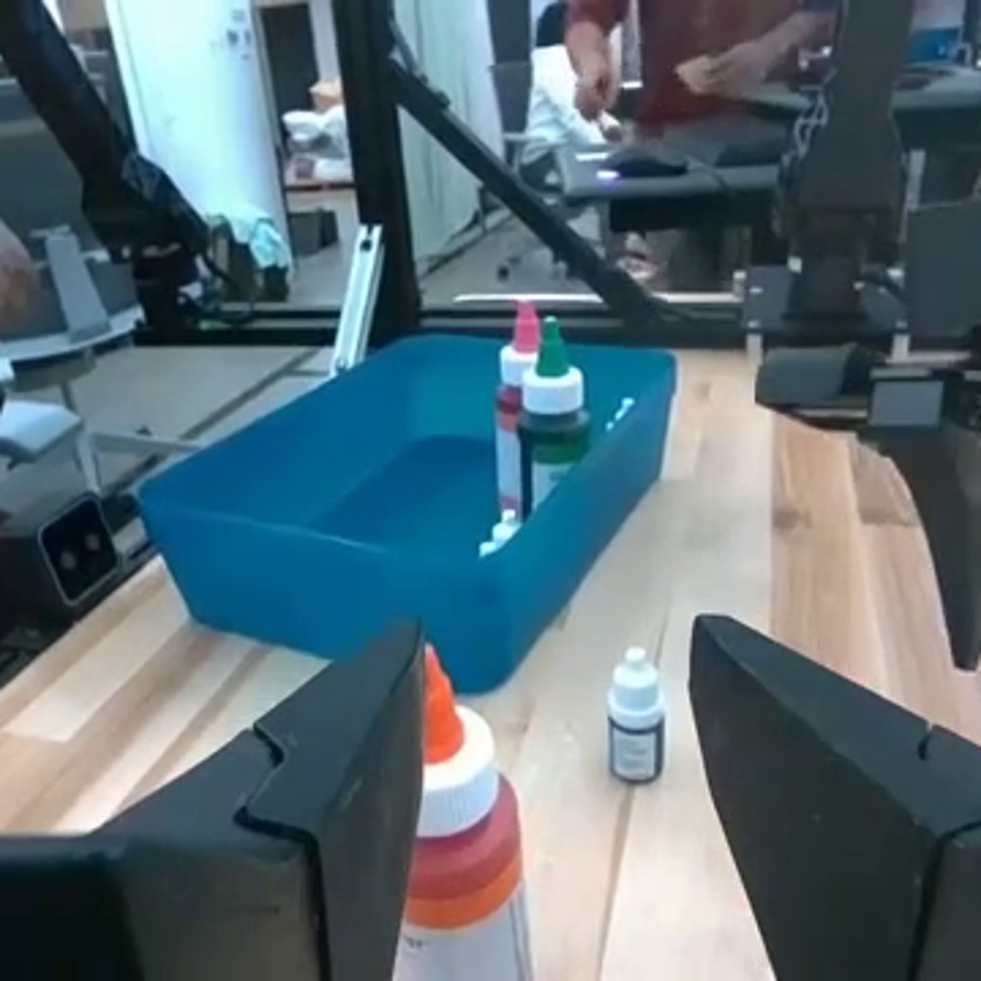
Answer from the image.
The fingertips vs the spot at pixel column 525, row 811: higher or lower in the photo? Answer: higher
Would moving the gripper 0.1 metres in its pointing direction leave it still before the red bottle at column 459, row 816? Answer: no
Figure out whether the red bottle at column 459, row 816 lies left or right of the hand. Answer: left
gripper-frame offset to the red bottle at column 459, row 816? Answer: left by 0.013 metres / down by 0.075 metres / forward by 0.058 metres
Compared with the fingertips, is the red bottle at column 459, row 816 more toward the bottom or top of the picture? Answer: bottom
